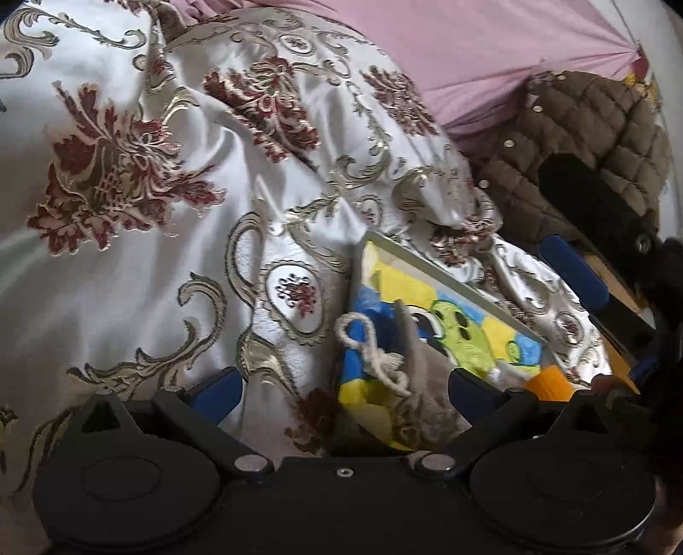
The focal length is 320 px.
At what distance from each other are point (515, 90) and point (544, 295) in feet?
2.342

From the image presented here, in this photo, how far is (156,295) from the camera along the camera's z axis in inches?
5.61

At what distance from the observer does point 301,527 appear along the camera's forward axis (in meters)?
0.042

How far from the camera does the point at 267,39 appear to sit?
327mm

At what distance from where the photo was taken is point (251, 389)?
0.166 m

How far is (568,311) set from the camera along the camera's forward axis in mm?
513

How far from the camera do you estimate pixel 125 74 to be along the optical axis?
17.1cm

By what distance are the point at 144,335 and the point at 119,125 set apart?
0.171 metres

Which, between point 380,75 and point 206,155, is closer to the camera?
point 206,155

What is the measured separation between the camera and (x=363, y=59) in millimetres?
441

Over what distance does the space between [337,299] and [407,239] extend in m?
0.262

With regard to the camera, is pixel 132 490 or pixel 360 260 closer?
pixel 132 490

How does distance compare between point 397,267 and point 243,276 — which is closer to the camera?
point 243,276

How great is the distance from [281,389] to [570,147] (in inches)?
32.64

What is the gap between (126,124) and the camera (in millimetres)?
181

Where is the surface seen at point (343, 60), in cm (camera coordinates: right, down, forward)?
(-0.5, -36.9, 40.7)

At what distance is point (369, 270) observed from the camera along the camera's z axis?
33.0 centimetres

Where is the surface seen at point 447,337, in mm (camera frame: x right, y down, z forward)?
(116, 51, 352)

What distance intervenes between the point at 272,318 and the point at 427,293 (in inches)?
9.08

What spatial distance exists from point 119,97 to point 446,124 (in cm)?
89.8

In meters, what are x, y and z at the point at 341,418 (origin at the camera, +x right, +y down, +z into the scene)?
(-0.003, 0.073, 0.177)

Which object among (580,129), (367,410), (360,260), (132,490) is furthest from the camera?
(580,129)

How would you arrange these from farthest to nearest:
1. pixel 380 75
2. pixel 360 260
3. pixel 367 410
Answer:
pixel 380 75
pixel 360 260
pixel 367 410
